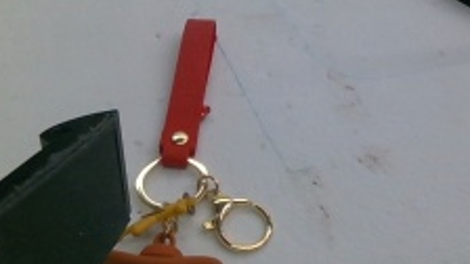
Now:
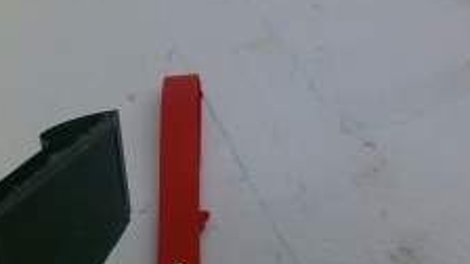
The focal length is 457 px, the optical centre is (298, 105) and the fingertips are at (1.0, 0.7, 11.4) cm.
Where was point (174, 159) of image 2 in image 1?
[187, 69]
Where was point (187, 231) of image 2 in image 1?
[191, 115]
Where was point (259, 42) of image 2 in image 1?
[267, 16]
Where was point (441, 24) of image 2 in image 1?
[420, 24]
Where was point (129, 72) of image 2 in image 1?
[159, 20]
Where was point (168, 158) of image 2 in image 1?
[183, 67]
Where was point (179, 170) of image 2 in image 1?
[190, 76]
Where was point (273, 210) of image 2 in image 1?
[263, 117]
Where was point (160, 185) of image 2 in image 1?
[173, 86]
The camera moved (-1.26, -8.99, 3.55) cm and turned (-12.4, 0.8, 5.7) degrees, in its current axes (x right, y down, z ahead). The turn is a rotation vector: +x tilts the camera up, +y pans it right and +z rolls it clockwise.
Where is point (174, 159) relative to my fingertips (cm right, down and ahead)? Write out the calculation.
Match in image 1: (187, 69)
Lens distortion: small
With the camera's turn undone = (187, 69) rotated by (12.4, -0.8, -5.7) degrees = (167, -22)
Shift in y = -22 - 159 = -181 px
Pixels from centre = -22 - 105 = -127 px
Depth = (focal length * move down - pixels from centre * move ahead) / shift = (457 * (-8.99) - (-127) * 3.55) / (-181) = (-4108.43 - (-450.85)) / (-181) = -3657.58 / (-181) = 20.2 cm
Right of the camera = (x - centre x) * depth / focal length = (174 - 298) * 20.2 / 457 = -5.5 cm
Down from the camera = (y - centre y) * depth / focal length = (159 - 105) * 20.2 / 457 = 2.4 cm
From the fingertips = (right, down, depth) - fingertips = (-5.5, 2.4, 20.2) - (1.0, 0.7, 11.4) = (-6.5, 1.7, 8.8) cm
Between the fingers? no
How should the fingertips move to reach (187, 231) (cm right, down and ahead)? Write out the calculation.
Match in image 1: (191, 115)
Lens distortion: small
With the camera's turn undone = (191, 115) rotated by (12.4, -0.8, -5.7) degrees = (179, 26)
Shift in y = 26 - 231 = -205 px
Pixels from centre = 26 - 105 = -79 px
Depth = (focal length * move down - pixels from centre * move ahead) / shift = (457 * (-8.99) - (-79) * 3.55) / (-205) = (-4108.43 - (-280.45)) / (-205) = -3827.98 / (-205) = 18.7 cm
Right of the camera = (x - centre x) * depth / focal length = (187 - 298) * 18.7 / 457 = -4.5 cm
Down from the camera = (y - centre y) * depth / focal length = (231 - 105) * 18.7 / 457 = 5.2 cm
From the fingertips = (right, down, depth) - fingertips = (-4.5, 5.2, 18.7) - (1.0, 0.7, 11.4) = (-5.5, 4.5, 7.3) cm
Between the fingers? no
